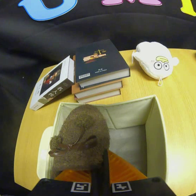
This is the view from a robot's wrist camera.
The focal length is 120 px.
How far is it from the white plush toy at <155, 62> over to the open cream fabric storage box at <155, 133> (m)? Number only. 0.30
closer one? the point at <29, 83> / the pale lid at <44, 154> pale lid at <44, 154>
0.3 m: is the open cream fabric storage box at <155, 133> farther than that from the camera? Yes or no? No
Which object, the point at <170, 121> or the white plush toy at <155, 62>, has more distance to the camera? white plush toy at <155, 62>
Is the point at <72, 166> farther from the camera than the point at <61, 54>, or is it the other way around? point at <61, 54>
How far is the point at <34, 161> from me, looking through this camera (m)? Number only. 0.34
Does the point at <117, 91> fall at a range of less than 0.9 m from the camera? Yes or no? Yes
